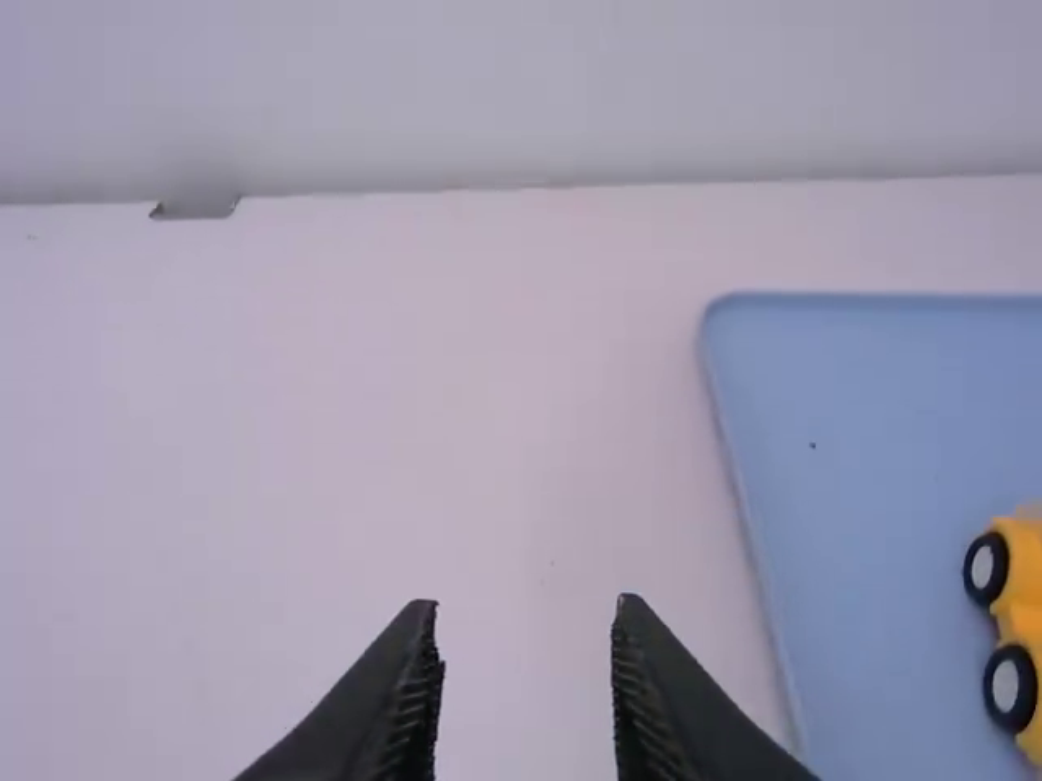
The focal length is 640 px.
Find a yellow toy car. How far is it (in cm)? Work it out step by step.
Pixel: (1003, 557)
Opposite edges: (1002, 518), (1002, 728)
Size in the image = 728 - 518 = 210 px
Actual size ≈ 7.6 cm
Distance = focal length * actual size / size in the image = 640 * 7.6 / 210 = 23.2 cm
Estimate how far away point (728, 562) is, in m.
0.28
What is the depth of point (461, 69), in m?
0.48
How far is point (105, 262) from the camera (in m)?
0.45
